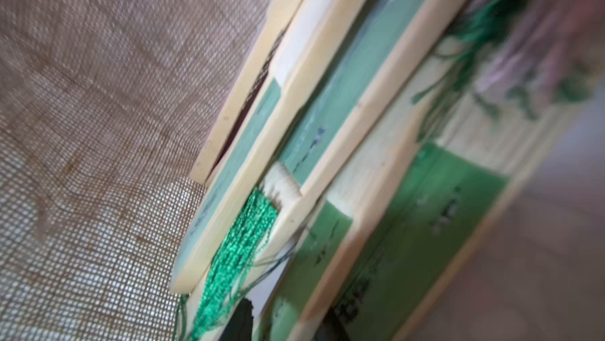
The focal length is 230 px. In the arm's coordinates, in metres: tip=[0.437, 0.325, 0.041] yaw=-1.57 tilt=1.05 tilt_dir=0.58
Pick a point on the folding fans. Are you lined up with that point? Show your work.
Folding fans: at (314, 124)
Spot straight below the gripper: (283, 307)
Error right in the image: about 0.030 m
Error up in the image: about 0.063 m
Image right, in the arm's axes = (cos(yaw), sin(yaw)) = (cos(-1.57), sin(-1.57)) = (0.001, -1.000)
Image up, in the arm's axes = (-sin(yaw), cos(yaw)) = (1.000, 0.001)
Move = error right * image right + error up * image up = 0.030 * (0.001, -1.000) + 0.063 * (1.000, 0.001) = (0.063, -0.030) m
Target = tip + move = (0.437, 0.325) + (0.063, -0.030) = (0.500, 0.295) m
Length of the move = sqrt(0.063^2 + (-0.030)^2) = 0.070 m
Lined up (within 0.02 m)? 0.070 >= 0.02, so no
